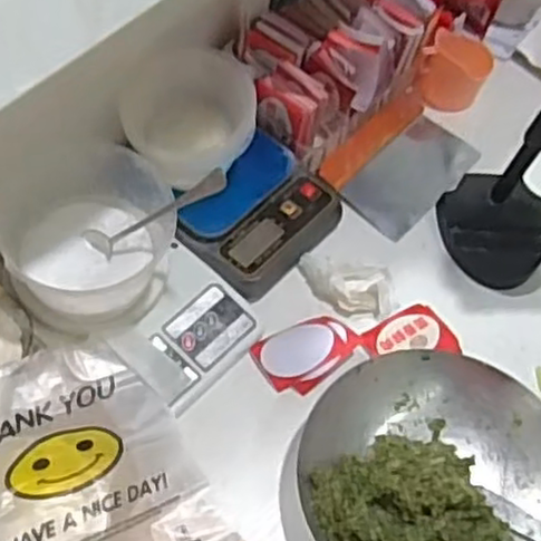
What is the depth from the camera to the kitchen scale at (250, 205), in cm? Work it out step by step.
Opposite edges: (310, 173), (214, 271)
Real size across the line of sight ≈ 13.0 cm
Size in the image = sqrt((310 - 214)^2 + (271 - 173)^2) = 137 px
Focal length ≈ 770 px
Distance = focal length * real size / size in the image = 770 * 13.0 / 137 = 73.1 cm
